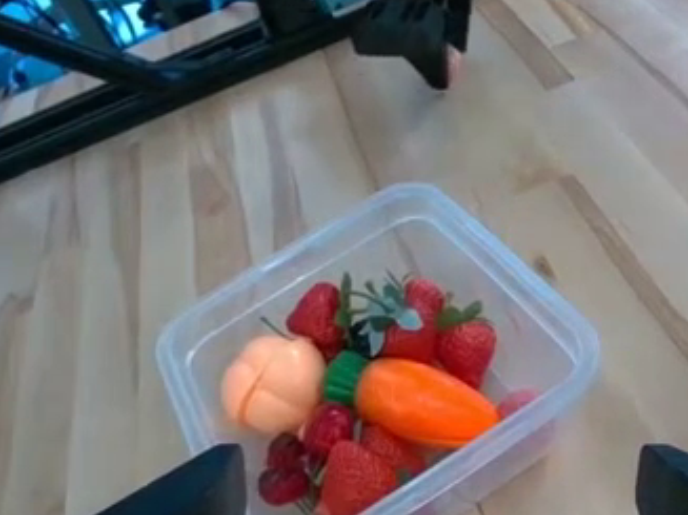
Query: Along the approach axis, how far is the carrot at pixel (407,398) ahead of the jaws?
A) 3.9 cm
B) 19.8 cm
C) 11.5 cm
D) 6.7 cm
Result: B)
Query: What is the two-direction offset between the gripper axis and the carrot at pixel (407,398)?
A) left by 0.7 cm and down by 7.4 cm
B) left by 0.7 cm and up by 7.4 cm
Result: A)
